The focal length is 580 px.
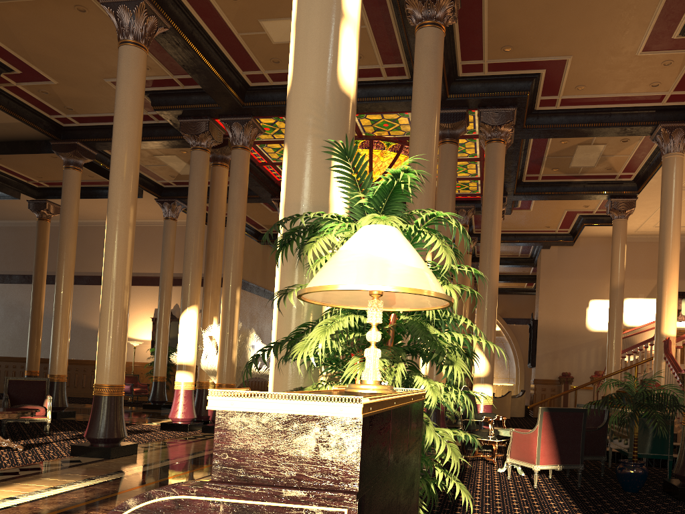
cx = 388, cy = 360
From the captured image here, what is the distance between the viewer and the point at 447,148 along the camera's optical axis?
1025cm

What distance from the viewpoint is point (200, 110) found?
419 inches

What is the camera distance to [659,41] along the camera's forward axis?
333 inches

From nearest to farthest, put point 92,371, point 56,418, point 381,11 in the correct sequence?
point 381,11
point 56,418
point 92,371

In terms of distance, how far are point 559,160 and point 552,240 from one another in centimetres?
662

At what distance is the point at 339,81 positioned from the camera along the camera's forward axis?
2.81 meters

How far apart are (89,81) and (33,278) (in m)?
8.73

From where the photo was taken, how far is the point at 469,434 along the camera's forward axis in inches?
96.6

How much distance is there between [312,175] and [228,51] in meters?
7.89

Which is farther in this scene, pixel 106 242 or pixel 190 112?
pixel 190 112

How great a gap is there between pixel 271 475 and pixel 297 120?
7.69 ft

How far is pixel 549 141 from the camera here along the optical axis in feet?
39.4

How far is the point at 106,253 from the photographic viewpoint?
7.50m

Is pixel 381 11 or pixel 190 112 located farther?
pixel 190 112

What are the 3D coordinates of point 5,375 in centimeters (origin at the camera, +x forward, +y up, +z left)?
(2113, -52, 1390)

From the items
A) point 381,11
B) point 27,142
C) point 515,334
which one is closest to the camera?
point 381,11

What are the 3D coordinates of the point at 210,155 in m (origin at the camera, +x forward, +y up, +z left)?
(11.98, 4.22, 3.72)

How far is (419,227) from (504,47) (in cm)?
790

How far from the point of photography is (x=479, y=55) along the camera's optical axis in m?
9.00

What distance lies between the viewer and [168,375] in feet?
62.8

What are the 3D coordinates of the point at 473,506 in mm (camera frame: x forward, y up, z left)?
(5437, -1361, -820)

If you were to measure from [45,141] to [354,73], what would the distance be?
13.3 meters

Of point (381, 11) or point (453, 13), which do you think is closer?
point (453, 13)
